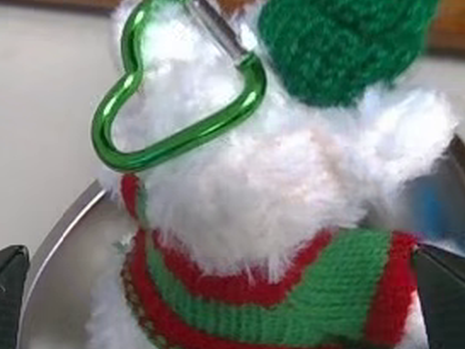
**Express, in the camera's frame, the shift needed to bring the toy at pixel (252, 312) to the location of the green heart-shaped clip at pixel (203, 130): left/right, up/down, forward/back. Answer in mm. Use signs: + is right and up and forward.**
(-13, +39, -21)

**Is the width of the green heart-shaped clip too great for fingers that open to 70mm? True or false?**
false

